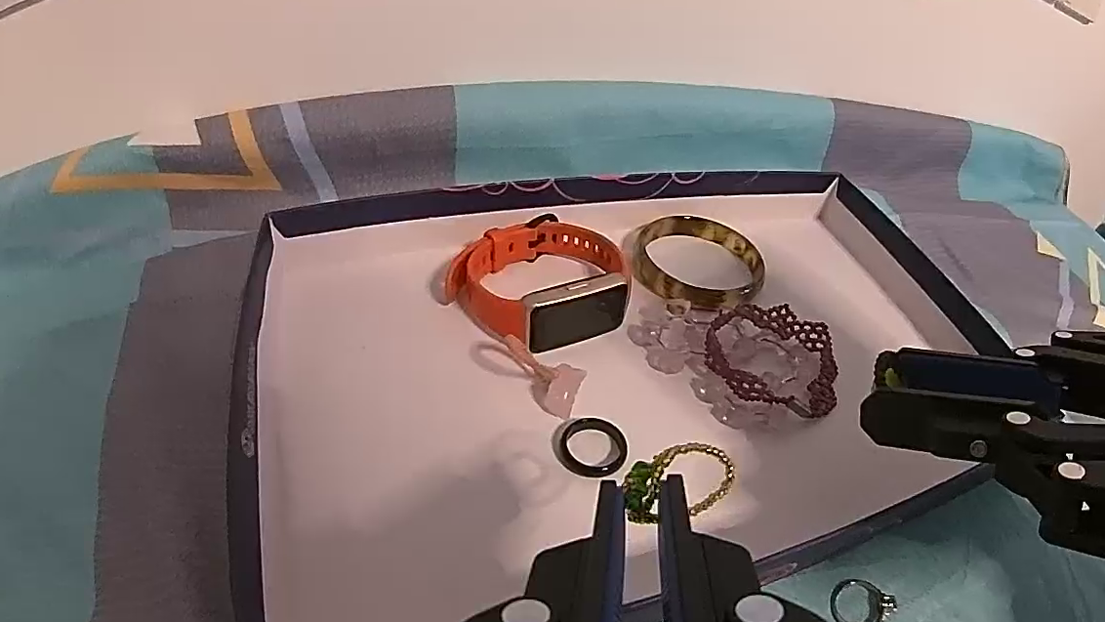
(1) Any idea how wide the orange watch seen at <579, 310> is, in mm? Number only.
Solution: 70
